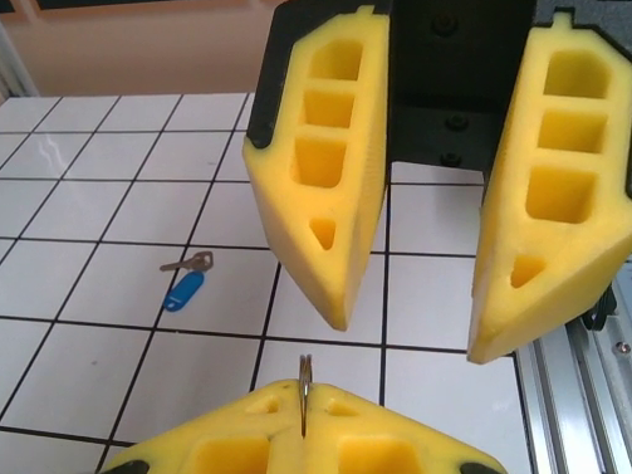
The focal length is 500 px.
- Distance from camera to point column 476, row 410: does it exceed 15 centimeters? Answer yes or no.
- Yes.
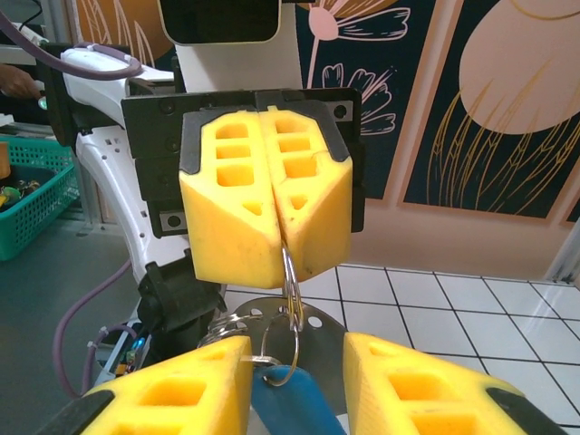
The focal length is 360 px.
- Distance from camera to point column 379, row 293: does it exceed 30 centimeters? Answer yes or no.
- Yes.
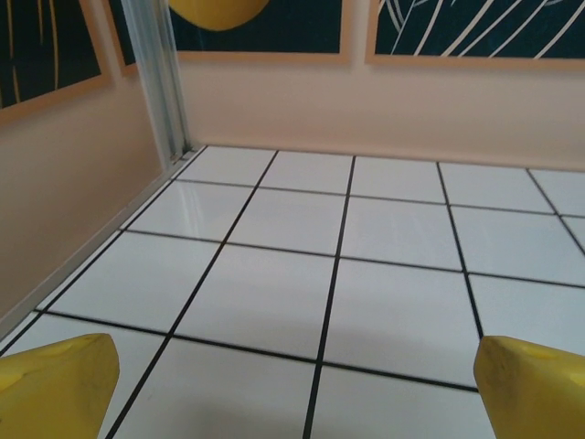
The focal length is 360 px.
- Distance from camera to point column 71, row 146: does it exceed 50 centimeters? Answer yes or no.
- No.
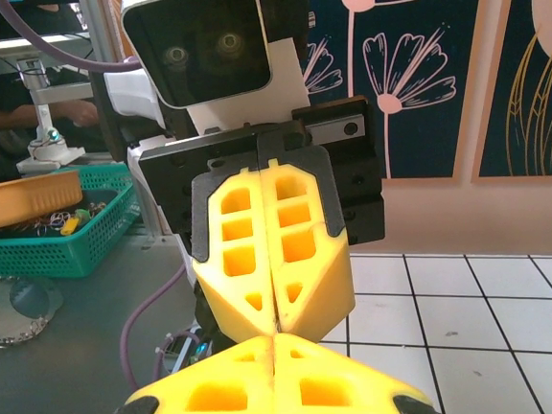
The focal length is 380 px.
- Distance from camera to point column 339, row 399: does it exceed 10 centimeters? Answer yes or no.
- No.
